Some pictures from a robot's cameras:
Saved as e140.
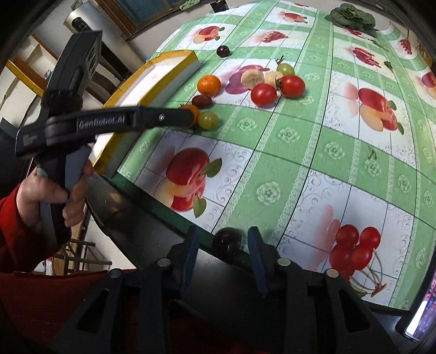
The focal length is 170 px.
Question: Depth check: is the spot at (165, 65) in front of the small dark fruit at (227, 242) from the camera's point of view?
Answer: Nope

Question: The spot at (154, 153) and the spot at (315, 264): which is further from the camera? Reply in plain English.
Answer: The spot at (154, 153), I'd say.

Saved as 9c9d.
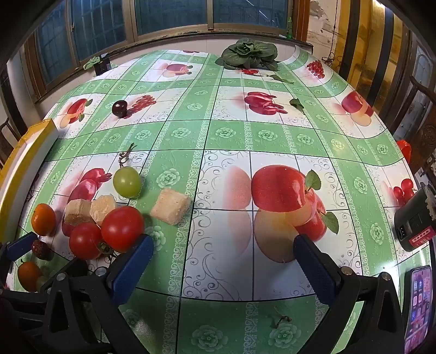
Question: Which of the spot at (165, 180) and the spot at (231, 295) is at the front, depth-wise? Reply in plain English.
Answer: Should be the spot at (231, 295).

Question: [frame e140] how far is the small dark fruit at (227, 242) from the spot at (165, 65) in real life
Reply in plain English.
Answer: It comes to 43.4 centimetres.

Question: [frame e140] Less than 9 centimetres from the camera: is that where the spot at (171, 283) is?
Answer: Yep

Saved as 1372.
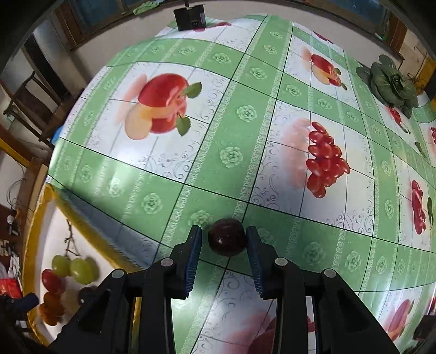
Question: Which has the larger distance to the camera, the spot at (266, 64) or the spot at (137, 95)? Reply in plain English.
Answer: It's the spot at (266, 64).

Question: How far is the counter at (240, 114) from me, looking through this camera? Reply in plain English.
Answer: Somewhere near 17.1 centimetres.

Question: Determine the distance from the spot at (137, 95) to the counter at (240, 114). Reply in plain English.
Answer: Somewhere around 12.4 centimetres.

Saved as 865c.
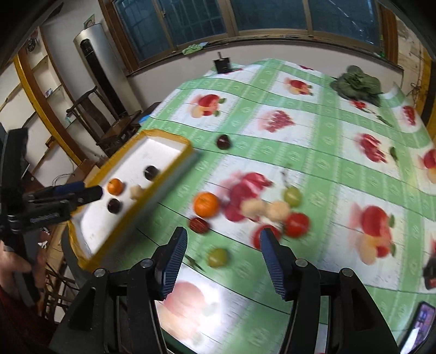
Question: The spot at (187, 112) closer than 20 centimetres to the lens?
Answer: Nope

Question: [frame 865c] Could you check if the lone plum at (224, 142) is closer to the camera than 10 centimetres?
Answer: Nope

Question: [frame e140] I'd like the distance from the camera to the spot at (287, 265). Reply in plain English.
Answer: Approximately 7.5 centimetres.

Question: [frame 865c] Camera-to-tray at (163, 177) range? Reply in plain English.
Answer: The camera is 25.5 centimetres from the tray at (163, 177).

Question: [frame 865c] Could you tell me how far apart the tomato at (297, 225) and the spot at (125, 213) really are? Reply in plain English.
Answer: Somewhere around 23.1 centimetres.

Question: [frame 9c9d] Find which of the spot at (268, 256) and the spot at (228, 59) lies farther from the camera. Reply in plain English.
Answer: The spot at (228, 59) is the farther one.

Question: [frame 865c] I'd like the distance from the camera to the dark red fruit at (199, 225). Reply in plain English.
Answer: 21.3 centimetres or so.

